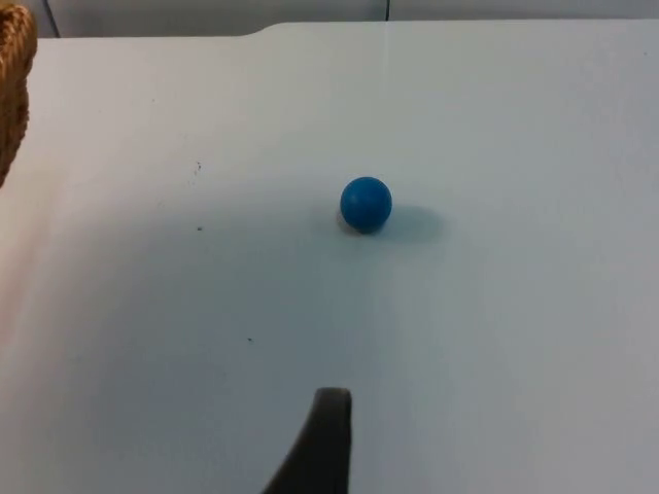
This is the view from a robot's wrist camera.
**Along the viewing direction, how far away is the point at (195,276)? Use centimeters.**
47 cm.

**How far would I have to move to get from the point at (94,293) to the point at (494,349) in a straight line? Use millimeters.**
287 mm.

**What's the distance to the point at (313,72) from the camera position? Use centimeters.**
64 cm.

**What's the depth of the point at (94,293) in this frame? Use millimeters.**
457 mm.

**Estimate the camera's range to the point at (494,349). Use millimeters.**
434 mm.

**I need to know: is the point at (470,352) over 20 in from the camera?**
No.

